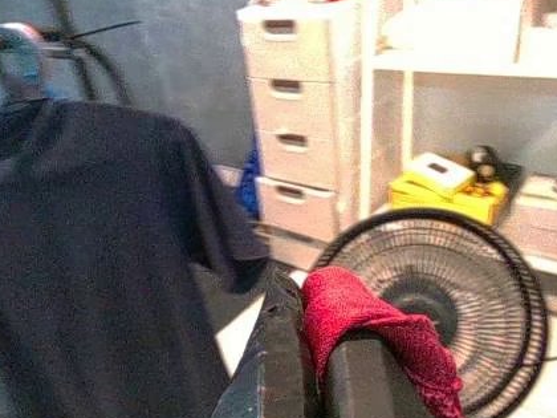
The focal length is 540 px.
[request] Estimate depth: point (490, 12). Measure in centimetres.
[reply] 112.8 centimetres
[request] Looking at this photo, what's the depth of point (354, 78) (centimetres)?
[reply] 134.6 centimetres
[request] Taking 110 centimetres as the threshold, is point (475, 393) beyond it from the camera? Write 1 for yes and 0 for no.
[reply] 0
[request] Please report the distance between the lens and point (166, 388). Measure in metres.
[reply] 0.717 metres
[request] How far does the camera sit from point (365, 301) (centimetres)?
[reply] 8.0 centimetres
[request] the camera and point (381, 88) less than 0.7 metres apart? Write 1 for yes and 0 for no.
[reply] 0
